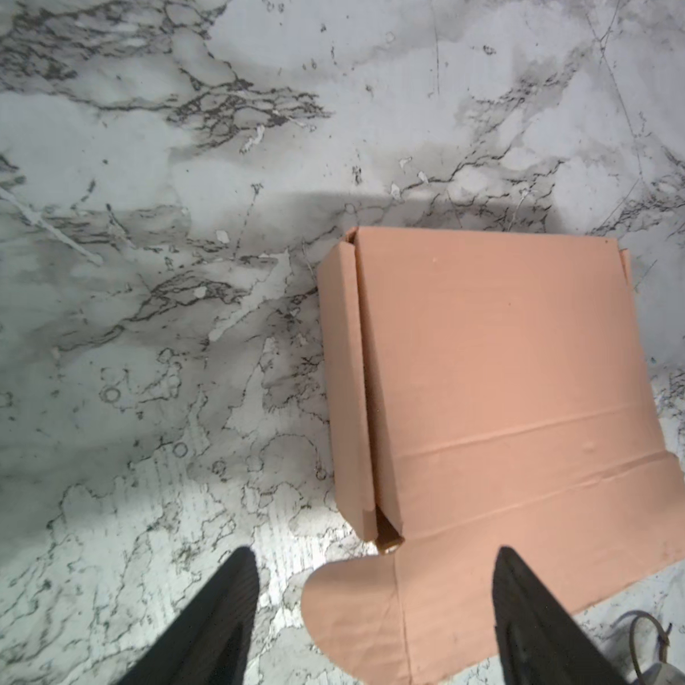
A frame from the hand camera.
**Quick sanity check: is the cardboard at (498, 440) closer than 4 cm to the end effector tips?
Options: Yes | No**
No

